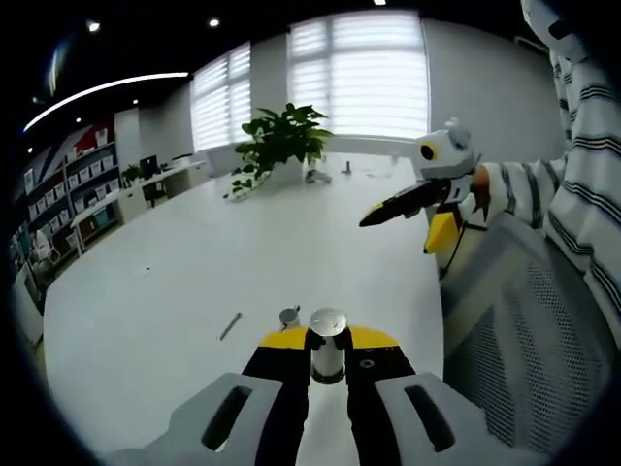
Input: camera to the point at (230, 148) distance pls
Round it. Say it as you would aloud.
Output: One hundred twenty-six centimetres
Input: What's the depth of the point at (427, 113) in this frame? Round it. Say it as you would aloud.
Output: One hundred seventy-eight centimetres
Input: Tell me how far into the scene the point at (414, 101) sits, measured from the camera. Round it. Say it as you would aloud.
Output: One hundred seventy-seven centimetres
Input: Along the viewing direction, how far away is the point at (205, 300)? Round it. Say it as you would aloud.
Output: Twenty-eight centimetres
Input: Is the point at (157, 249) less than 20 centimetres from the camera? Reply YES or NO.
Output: NO
